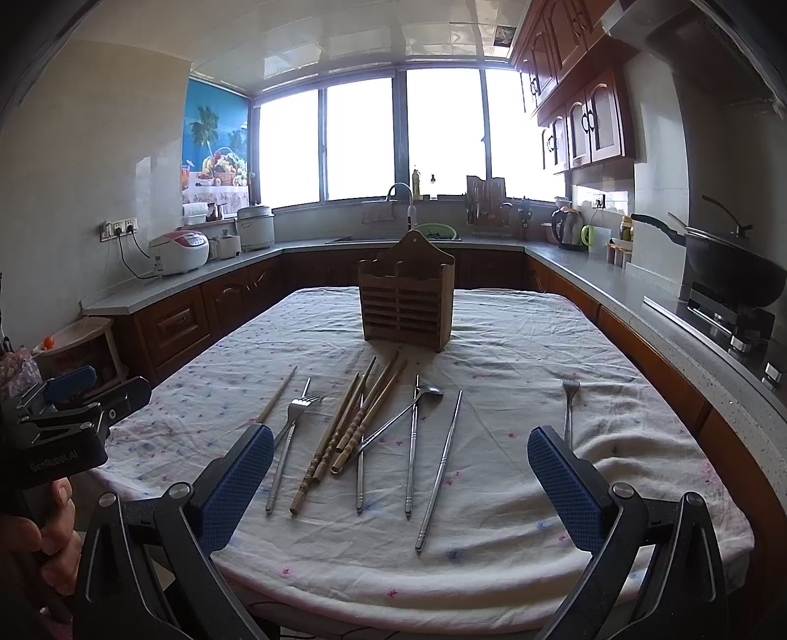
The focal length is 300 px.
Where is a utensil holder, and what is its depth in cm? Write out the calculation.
Pixel: (405, 300)
Edges: (358, 282), (454, 287)
Size in pixels = √((454 − 358)² + (287 − 282)²) = 96 px
Actual size ≈ 15.9 cm
Distance from the camera = focal length × actual size ÷ size in pixels = 300 × 15.9 ÷ 96 = 49.7 cm
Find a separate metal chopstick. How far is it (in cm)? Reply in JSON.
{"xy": [441, 468], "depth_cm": 25.8}
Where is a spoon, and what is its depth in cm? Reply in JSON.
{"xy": [428, 391], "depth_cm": 37.2}
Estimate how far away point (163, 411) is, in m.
0.322
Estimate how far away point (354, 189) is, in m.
2.248
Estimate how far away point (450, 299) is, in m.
0.492
